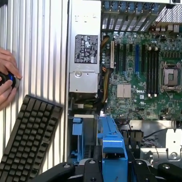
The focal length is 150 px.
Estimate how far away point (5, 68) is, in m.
0.45
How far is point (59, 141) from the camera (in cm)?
49.3
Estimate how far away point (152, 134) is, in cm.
48.7
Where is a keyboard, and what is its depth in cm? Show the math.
Position in the image: (26, 140)
Edge pixels: (9, 137), (46, 151)
Size in pixels = sqrt((46 - 9)**2 + (151 - 137)**2) = 40 px
Actual size ~ 12.0 cm
Distance from the camera = focal length * actual size / size in pixels = 150 * 12.0 / 40 = 45.0 cm
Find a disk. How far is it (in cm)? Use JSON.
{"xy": [112, 149], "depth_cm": 12.2}
